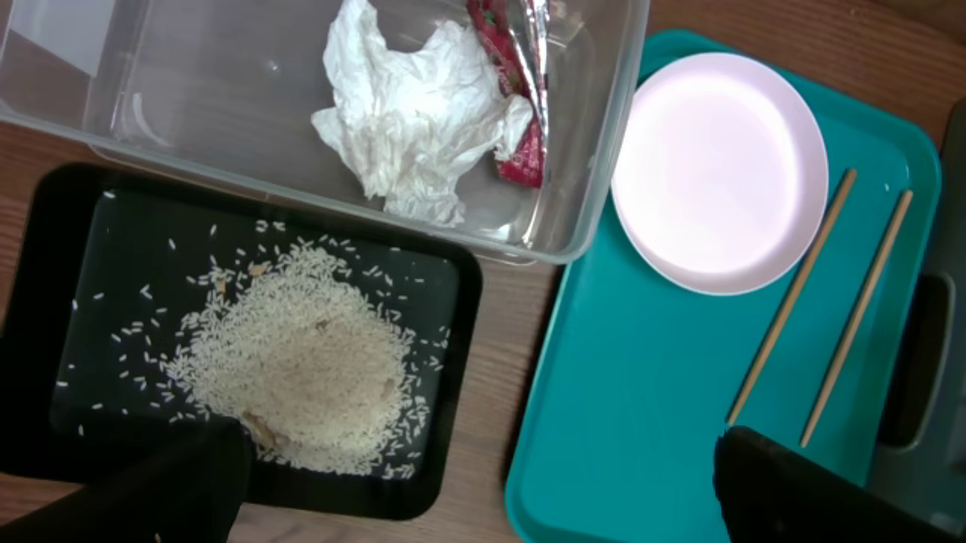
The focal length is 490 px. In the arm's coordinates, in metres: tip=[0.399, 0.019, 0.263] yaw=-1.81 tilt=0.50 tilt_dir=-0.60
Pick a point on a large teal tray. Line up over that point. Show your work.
Large teal tray: pixel (652, 344)
Spot straight below the gripper: (413, 321)
Error right in the image: about 0.189 m
Error up in the image: about -0.021 m
Image right, in the arm's axes = (cos(yaw), sin(yaw)) = (cos(-1.81), sin(-1.81)) = (-0.237, -0.972)
Image up, in the arm's axes = (-sin(yaw), cos(yaw)) = (0.972, -0.237)
Move = error right * image right + error up * image up = 0.189 * (-0.237, -0.972) + (-0.021) * (0.972, -0.237) = (-0.065, -0.179) m
Target = tip + move = (0.399, 0.019) + (-0.065, -0.179) = (0.334, -0.160) m
Distance to move = sqrt((-0.065)^2 + (-0.179)^2) = 0.190 m
Lined up before moving (within 0.02 m)? 0.190 >= 0.02, so no
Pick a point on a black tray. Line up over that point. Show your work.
Black tray: pixel (82, 261)
Spot straight below the gripper: (413, 321)
Error right in the image: about -0.217 m
Error up in the image: about 0.041 m
Image right, in the arm's axes = (cos(yaw), sin(yaw)) = (cos(-1.81), sin(-1.81)) = (-0.237, -0.972)
Image up, in the arm's axes = (-sin(yaw), cos(yaw)) = (0.972, -0.237)
Move = error right * image right + error up * image up = -0.217 * (-0.237, -0.972) + 0.041 * (0.972, -0.237) = (0.091, 0.201) m
Target = tip + move = (0.399, 0.019) + (0.091, 0.201) = (0.490, 0.220) m
Distance to move = sqrt(0.091^2 + 0.201^2) = 0.221 m
Lined up before moving (within 0.02 m)? 0.221 >= 0.02, so no
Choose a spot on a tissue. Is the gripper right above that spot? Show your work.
Tissue: pixel (420, 118)
Spot straight below the gripper: (413, 321)
Error right in the image: about 0.002 m
Error up in the image: about 0.138 m
Image right, in the arm's axes = (cos(yaw), sin(yaw)) = (cos(-1.81), sin(-1.81)) = (-0.237, -0.972)
Image up, in the arm's axes = (-sin(yaw), cos(yaw)) = (0.972, -0.237)
Move = error right * image right + error up * image up = 0.002 * (-0.237, -0.972) + 0.138 * (0.972, -0.237) = (0.134, -0.035) m
Target = tip + move = (0.399, 0.019) + (0.134, -0.035) = (0.533, -0.016) m
Distance to move = sqrt(0.134^2 + (-0.035)^2) = 0.138 m
Lined up (within 0.02 m)? 0.138 >= 0.02, so no
